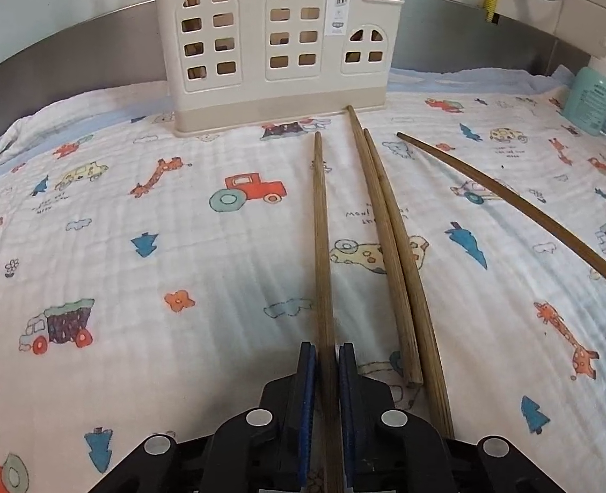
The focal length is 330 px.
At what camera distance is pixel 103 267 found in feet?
0.512

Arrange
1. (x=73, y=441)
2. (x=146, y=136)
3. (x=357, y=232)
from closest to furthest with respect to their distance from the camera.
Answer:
(x=73, y=441), (x=357, y=232), (x=146, y=136)

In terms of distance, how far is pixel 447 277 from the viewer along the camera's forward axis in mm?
150

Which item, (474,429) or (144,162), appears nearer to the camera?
(474,429)

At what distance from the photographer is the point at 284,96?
246mm

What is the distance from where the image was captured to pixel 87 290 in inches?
5.74

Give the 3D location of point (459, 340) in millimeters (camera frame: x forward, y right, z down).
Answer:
(128, 68, 40)

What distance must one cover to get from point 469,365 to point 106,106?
37.9 cm

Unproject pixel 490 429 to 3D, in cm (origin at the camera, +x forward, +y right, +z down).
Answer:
(10.0, 7.3, 7.1)

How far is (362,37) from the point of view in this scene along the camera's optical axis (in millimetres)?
226

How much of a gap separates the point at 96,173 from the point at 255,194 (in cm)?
13.7

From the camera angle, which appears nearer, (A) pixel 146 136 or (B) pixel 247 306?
(B) pixel 247 306

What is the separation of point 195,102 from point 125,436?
0.737 feet

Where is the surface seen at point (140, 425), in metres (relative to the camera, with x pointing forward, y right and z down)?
(0.104, -0.065, 0.067)

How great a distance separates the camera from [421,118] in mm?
273

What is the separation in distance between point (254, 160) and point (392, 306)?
0.135 metres

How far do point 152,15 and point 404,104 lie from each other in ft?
0.914

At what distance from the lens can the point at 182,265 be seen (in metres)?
0.157

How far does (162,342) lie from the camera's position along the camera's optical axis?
0.423ft

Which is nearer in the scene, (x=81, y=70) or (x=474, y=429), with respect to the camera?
(x=474, y=429)

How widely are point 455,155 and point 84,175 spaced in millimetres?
291

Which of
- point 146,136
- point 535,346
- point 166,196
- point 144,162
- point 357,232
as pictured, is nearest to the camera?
point 535,346

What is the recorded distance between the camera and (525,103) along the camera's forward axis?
35.2cm
